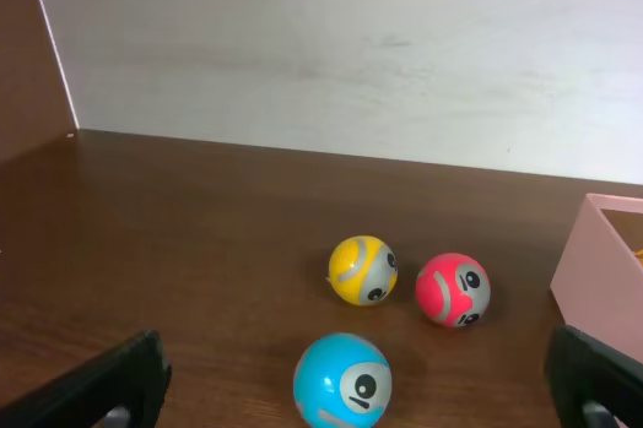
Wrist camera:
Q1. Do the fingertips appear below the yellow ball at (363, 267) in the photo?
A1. yes

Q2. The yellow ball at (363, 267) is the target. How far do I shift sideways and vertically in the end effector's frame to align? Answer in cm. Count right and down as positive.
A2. (0.2, 11.2)

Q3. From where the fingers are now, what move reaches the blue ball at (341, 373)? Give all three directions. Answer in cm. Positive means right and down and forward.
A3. (-1.1, 10.8, 8.7)

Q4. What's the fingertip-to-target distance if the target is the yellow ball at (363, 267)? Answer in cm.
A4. 22.6

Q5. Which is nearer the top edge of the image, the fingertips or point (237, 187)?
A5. point (237, 187)

